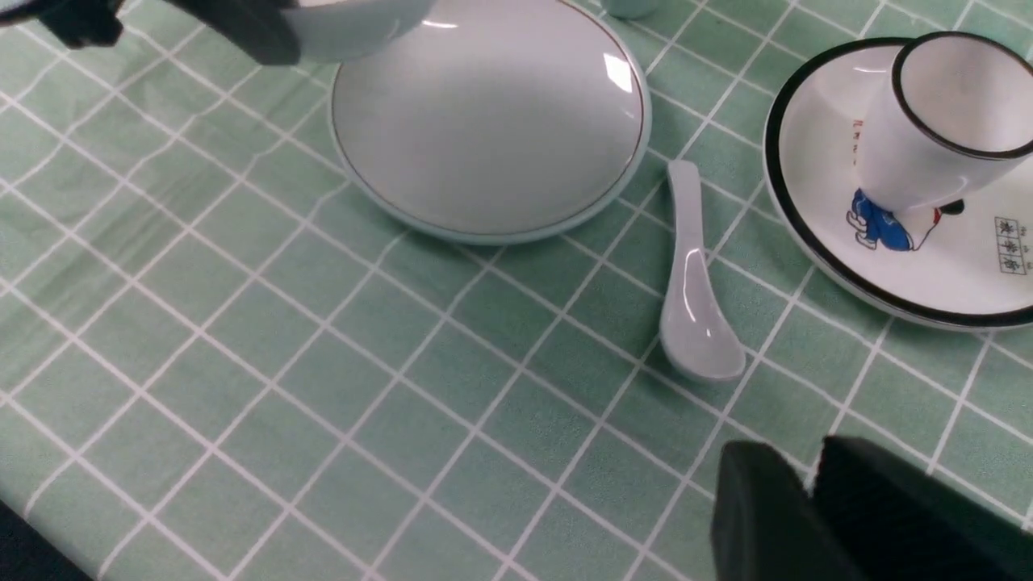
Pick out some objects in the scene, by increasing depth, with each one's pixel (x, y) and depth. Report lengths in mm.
- white cup: [952, 115]; 357 mm
- white spoon: [697, 340]; 371 mm
- white round plate: [968, 265]; 402 mm
- white round plate: [486, 121]; 422 mm

